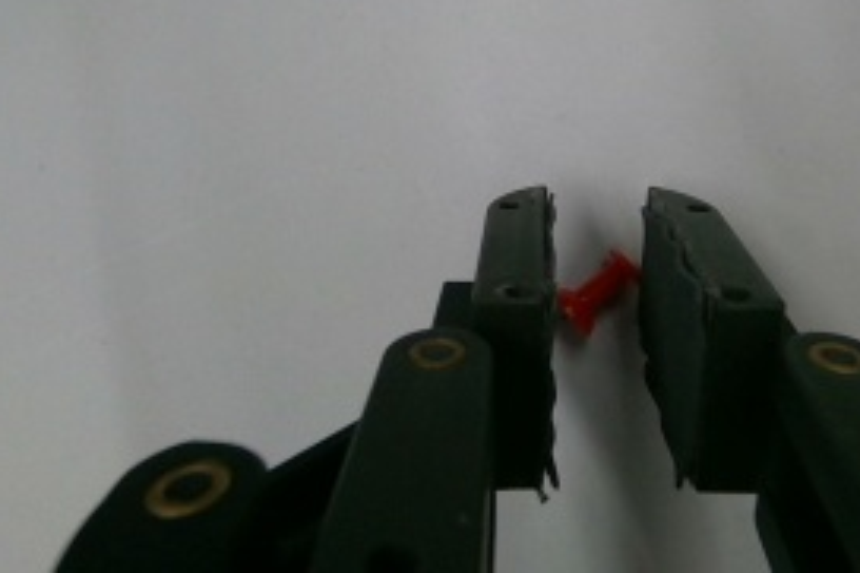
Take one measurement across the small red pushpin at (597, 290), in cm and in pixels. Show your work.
Actual size ~ 1.3 cm
Edge pixels: (567, 321), (627, 260)
Apparent size = sqrt((627 - 567)**2 + (321 - 260)**2) = 86 px
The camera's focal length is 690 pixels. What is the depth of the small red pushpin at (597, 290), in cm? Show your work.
Depth = focal length * actual size / apparent size = 690 * 1.3 / 86 = 10.4 cm
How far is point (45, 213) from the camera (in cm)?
13.1
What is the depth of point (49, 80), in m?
0.137
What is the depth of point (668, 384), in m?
0.079
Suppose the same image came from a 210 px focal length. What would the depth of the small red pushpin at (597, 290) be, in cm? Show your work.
Depth = focal length * actual size / apparent size = 210 * 1.3 / 86 = 3.2 cm
